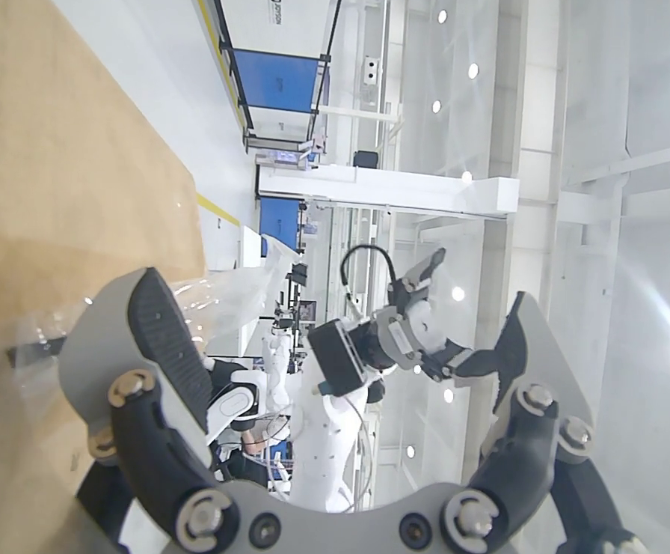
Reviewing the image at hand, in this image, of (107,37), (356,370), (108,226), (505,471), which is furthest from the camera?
(107,37)

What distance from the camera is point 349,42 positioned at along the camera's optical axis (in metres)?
6.291

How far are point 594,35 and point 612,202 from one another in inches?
87.87

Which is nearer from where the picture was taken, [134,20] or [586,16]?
[134,20]

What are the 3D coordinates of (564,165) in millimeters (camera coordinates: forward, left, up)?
(4919, -3258, 1589)

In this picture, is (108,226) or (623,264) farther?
(623,264)

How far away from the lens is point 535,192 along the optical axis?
5048 millimetres

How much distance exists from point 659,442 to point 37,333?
5.417 m

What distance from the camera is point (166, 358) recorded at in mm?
92

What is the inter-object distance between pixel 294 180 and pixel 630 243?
5.000 m

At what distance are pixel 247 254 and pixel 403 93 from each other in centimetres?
641.6

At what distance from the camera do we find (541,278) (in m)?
5.302

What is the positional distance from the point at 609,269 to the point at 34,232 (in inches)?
217.21

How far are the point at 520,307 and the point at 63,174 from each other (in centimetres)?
15.6

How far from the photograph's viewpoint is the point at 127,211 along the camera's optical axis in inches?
6.61

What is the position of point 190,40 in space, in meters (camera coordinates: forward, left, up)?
(2.661, 1.102, 1.787)

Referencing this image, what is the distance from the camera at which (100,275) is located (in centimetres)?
13.4

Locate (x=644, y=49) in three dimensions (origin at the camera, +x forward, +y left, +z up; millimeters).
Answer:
(3743, -3554, 2629)

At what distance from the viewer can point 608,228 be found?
4.341 meters

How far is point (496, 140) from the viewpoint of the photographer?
5.544 m

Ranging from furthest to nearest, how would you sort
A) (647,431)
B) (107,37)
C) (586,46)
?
1. (586,46)
2. (647,431)
3. (107,37)

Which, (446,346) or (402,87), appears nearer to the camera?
(446,346)

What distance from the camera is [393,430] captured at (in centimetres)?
727.8
